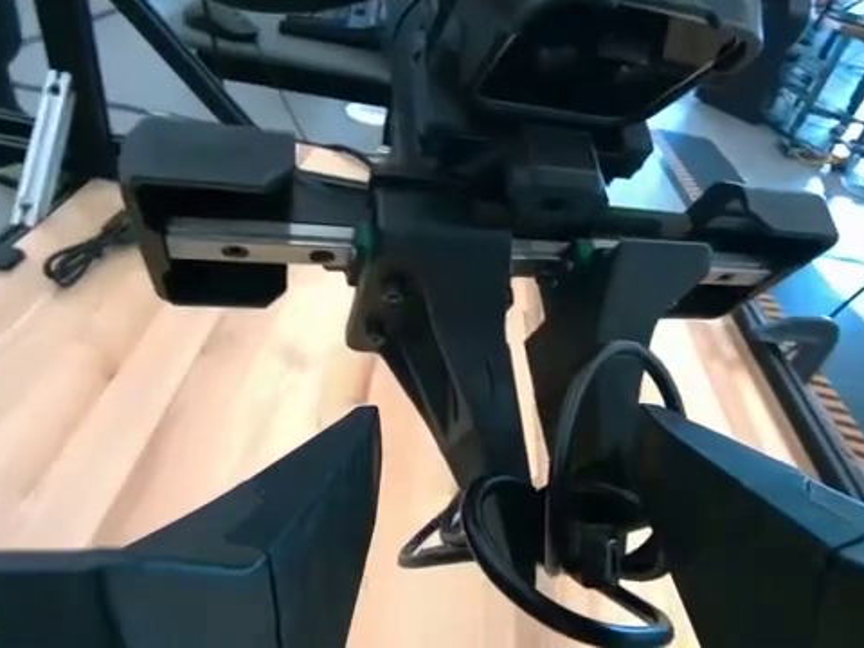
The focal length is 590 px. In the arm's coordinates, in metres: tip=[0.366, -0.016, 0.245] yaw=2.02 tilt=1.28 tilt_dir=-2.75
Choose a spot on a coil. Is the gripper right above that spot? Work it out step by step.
Coil: pixel (519, 522)
Spot straight below the gripper: below the picture
Error right in the picture: about 0.006 m
Error up in the picture: about -0.003 m
Picture right, in the arm's axes = (cos(yaw), sin(yaw)) = (cos(2.02), sin(2.02)) = (-0.434, 0.901)
Picture up, in the arm's axes = (-sin(yaw), cos(yaw)) = (-0.901, -0.434)
Move = error right * picture right + error up * picture up = 0.006 * (-0.434, 0.901) + (-0.003) * (-0.901, -0.434) = (0.000, 0.007) m
Goal = tip + move = (0.366, -0.016) + (0.000, 0.007) = (0.366, -0.009) m
Distance to move = sqrt(0.000^2 + 0.007^2) = 0.007 m
Lined up (within 0.02 m)? 0.007 < 0.02, so yes
